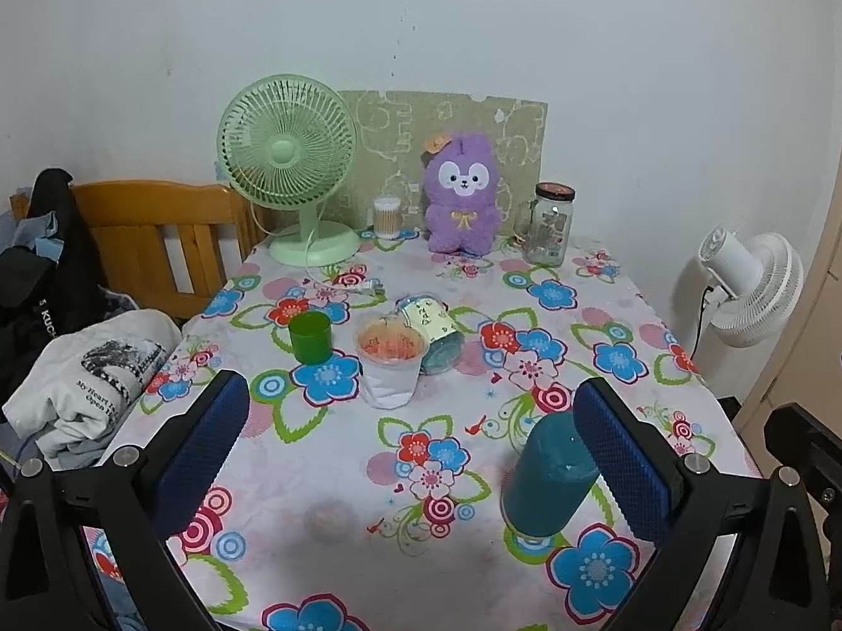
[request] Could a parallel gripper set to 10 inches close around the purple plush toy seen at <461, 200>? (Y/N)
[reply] Y
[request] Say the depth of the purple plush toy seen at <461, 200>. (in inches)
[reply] 26.7 inches
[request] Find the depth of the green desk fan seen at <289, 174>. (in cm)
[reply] 55.0 centimeters
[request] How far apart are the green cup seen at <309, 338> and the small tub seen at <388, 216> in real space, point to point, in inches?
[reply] 14.8 inches
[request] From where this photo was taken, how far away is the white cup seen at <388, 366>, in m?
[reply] 0.360 meters
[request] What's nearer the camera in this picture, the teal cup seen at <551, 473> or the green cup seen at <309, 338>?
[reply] the teal cup
